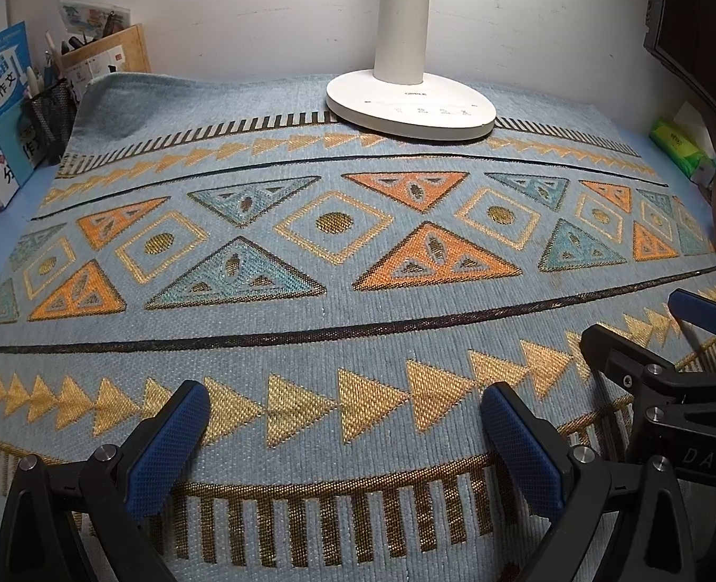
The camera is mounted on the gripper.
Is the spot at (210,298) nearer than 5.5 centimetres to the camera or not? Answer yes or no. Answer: No
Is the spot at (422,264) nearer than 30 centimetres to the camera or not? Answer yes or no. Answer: Yes
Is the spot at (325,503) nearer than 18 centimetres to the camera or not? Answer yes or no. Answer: Yes
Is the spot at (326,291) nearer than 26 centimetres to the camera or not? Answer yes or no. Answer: Yes
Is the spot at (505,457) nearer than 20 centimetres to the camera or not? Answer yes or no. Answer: Yes
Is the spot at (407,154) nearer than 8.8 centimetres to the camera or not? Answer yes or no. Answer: No
